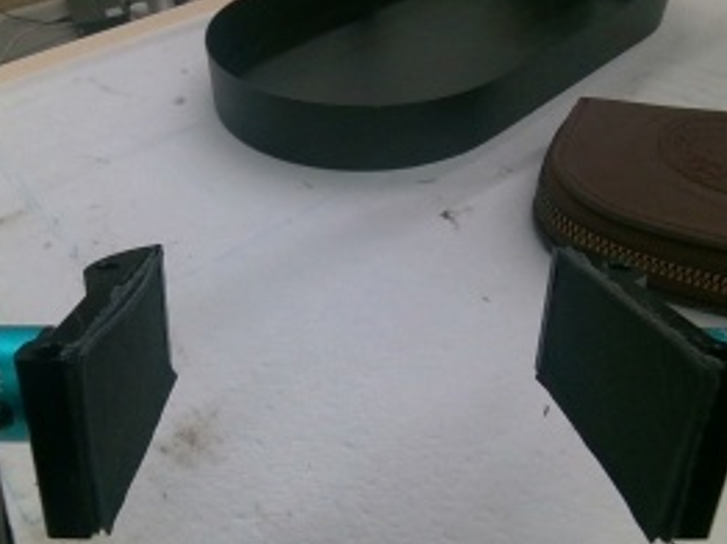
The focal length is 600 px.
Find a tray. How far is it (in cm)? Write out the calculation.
Pixel: (398, 51)
Edge pixels: (209, 58), (609, 58)
Size in pixels = 609 - 209 = 400 px
Physical size: about 20.0 cm
Distance from the camera = focal length * physical size / size in pixels = 600 * 20.0 / 400 = 30.0 cm
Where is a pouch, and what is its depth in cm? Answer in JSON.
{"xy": [725, 201], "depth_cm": 18.2}
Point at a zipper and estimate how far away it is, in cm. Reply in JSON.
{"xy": [706, 281], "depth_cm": 17.7}
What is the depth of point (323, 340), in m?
0.190
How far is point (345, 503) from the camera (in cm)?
15.2
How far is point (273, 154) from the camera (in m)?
0.263
